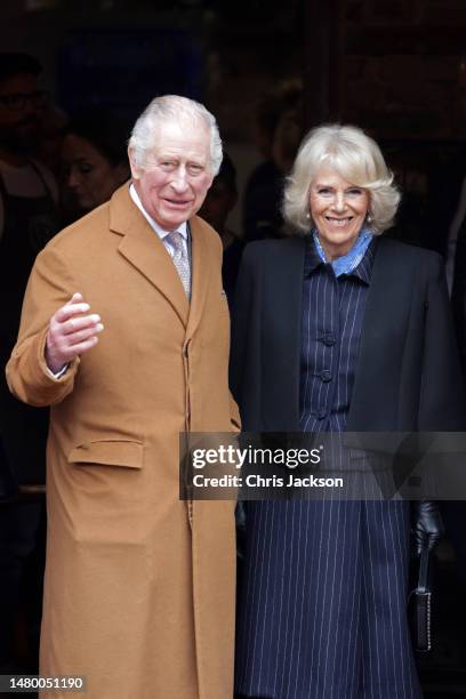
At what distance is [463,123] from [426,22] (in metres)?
0.39

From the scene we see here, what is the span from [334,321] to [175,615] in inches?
36.6

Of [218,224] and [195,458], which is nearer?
[195,458]

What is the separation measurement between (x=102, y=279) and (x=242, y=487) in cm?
96

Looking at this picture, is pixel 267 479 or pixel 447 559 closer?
pixel 267 479

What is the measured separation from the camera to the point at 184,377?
7047 mm

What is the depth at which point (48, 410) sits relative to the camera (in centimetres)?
1053

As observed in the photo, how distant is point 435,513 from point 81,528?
3.88 ft

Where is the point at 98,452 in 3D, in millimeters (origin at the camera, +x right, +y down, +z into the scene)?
(-298, 229, 6910)

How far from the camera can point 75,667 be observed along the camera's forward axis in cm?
701

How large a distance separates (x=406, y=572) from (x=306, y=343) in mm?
624

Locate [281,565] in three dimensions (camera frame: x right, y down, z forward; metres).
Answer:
(0.12, 0.53, 7.69)

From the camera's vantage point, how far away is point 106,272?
22.9ft

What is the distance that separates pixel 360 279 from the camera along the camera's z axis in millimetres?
7680

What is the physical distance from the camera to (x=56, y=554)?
7117mm

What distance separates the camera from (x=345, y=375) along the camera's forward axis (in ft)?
24.7

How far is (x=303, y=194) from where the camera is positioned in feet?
25.2

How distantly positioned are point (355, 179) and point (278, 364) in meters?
0.49

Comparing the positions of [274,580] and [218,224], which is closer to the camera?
[274,580]

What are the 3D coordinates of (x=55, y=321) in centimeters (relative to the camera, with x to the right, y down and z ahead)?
(-36, -6, 630)

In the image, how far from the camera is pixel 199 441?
7.14m
